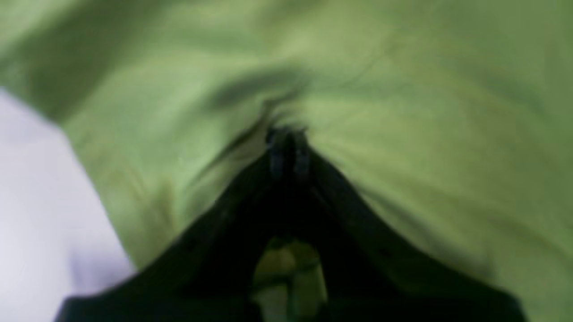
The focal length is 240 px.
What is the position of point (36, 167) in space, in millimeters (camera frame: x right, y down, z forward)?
(-126, 2, 119)

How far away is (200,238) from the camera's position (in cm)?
6.4

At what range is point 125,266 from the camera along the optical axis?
0.115 metres

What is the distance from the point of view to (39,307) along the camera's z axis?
0.120m

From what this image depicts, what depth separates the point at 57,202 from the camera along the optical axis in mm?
119

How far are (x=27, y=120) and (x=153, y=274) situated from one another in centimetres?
12.5

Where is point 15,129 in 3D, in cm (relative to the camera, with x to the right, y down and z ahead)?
(-13.6, -1.7, 11.7)

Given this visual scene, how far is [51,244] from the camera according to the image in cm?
11.9

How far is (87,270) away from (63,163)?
0.054 m

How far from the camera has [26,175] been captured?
11.8cm

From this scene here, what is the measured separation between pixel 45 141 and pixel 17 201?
0.111ft

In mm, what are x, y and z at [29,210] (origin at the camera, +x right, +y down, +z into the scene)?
(-131, 24, 119)

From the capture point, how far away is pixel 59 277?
11.9 cm

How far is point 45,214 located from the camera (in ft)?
0.390

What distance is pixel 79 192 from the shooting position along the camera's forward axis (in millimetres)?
118

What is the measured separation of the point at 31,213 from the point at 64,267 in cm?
3.2
